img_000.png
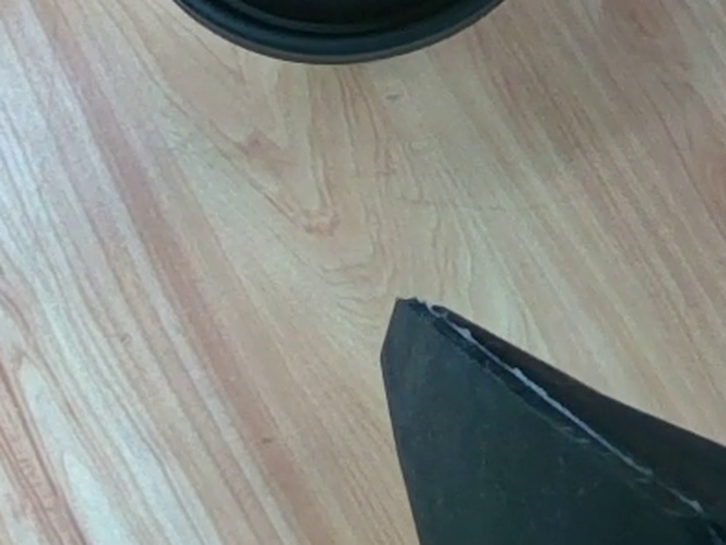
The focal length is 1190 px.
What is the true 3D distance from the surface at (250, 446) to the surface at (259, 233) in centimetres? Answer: The surface at (250, 446) and the surface at (259, 233) sit about 5.7 centimeters from each other.
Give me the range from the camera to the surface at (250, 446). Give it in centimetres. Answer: The distance from the camera to the surface at (250, 446) is 32.7 centimeters.
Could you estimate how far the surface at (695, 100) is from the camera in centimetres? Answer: The distance from the camera to the surface at (695, 100) is 33.1 centimeters.
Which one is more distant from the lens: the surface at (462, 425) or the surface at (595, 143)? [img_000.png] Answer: Comparing how far the surface at (462, 425) and the surface at (595, 143) are from the camera, the farther is the surface at (595, 143).
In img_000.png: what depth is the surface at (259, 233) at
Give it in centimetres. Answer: From where the picture was taken, the surface at (259, 233) is about 32.8 centimeters away.
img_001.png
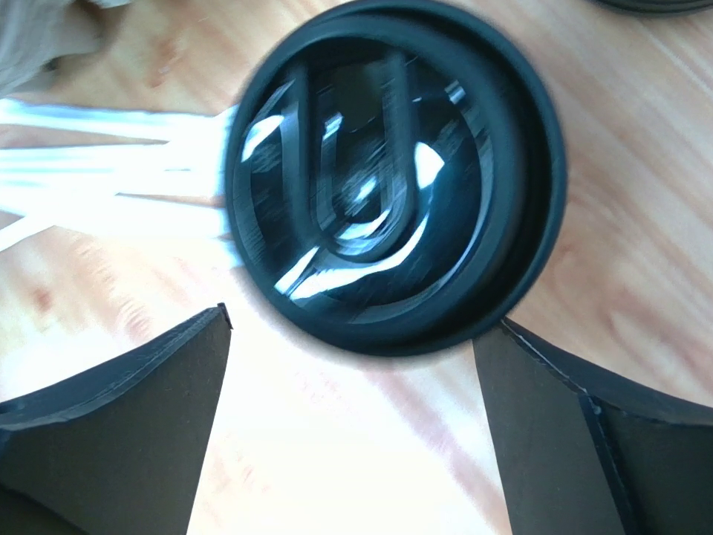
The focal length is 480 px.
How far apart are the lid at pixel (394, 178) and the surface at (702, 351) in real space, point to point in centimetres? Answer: A string stretched from the lid at pixel (394, 178) to the surface at (702, 351) would measure 14.6 centimeters.
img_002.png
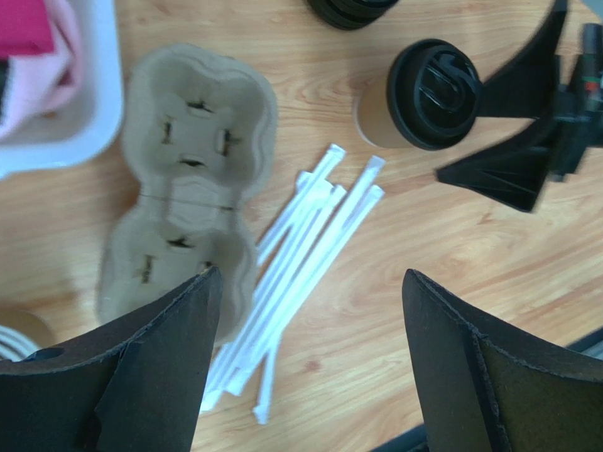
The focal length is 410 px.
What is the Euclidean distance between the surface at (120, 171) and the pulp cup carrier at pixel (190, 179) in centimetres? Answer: Measured point to point, the surface at (120, 171) and the pulp cup carrier at pixel (190, 179) are 8.0 centimeters apart.
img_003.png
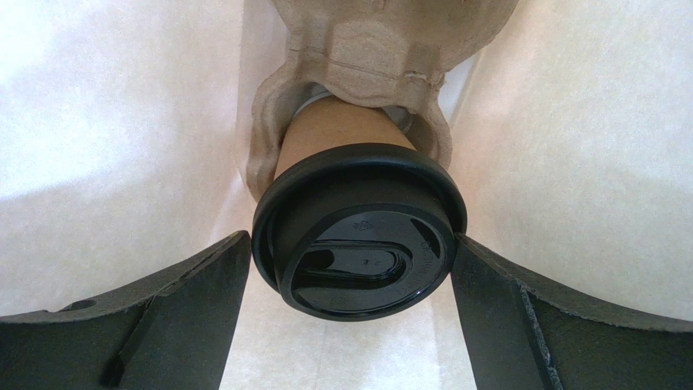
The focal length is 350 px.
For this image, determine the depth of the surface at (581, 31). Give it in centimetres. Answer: The distance from the camera to the surface at (581, 31) is 17.4 centimeters.
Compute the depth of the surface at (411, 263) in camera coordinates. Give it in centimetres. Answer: From where the picture was taken, the surface at (411, 263) is about 13.6 centimeters away.
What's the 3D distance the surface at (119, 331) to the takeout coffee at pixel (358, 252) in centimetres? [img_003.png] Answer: Between the surface at (119, 331) and the takeout coffee at pixel (358, 252), the distance is 8.1 centimeters.
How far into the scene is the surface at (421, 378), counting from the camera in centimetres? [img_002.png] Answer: Measured from the camera, the surface at (421, 378) is 12.0 centimeters away.
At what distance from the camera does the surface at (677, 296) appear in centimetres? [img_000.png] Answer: The z-distance from the camera to the surface at (677, 296) is 33.0 centimeters.
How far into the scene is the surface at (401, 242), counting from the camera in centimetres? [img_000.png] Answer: By my estimate, the surface at (401, 242) is 32.9 centimeters from the camera.
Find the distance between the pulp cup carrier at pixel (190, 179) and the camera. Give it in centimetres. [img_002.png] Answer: From where the picture was taken, the pulp cup carrier at pixel (190, 179) is about 29.1 centimeters away.
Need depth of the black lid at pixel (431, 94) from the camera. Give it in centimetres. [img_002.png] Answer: From where the picture was taken, the black lid at pixel (431, 94) is about 31.4 centimeters away.
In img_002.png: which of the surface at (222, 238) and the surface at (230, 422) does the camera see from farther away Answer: From the camera's viewpoint, the farther of the surface at (222, 238) and the surface at (230, 422) is the surface at (230, 422).
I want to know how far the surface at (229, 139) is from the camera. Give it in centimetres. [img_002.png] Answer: The surface at (229, 139) has a depth from the camera of 31.7 centimeters.
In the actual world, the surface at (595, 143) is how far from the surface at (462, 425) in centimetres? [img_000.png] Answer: The vector from the surface at (595, 143) to the surface at (462, 425) has a length of 21.3 centimeters.
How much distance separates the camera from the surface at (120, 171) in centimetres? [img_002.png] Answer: The picture puts the surface at (120, 171) at a depth of 33.3 centimeters.
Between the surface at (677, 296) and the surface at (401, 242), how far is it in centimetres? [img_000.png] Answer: Taking depth into account, the surface at (401, 242) and the surface at (677, 296) are 6.8 centimeters apart.
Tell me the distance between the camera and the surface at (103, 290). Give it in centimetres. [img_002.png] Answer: The range from the camera to the surface at (103, 290) is 26.9 centimeters.
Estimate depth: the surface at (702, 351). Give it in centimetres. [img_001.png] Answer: The surface at (702, 351) is at a depth of 17.4 centimeters.
